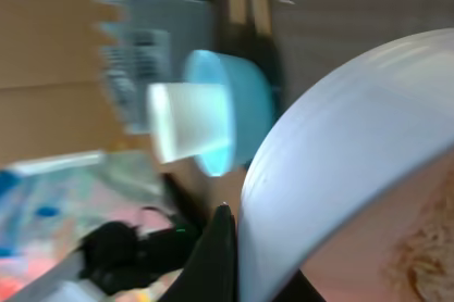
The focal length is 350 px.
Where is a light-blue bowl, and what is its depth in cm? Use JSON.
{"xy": [211, 67], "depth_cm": 32.5}
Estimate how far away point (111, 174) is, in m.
1.021
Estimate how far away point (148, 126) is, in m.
0.438
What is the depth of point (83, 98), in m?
0.934
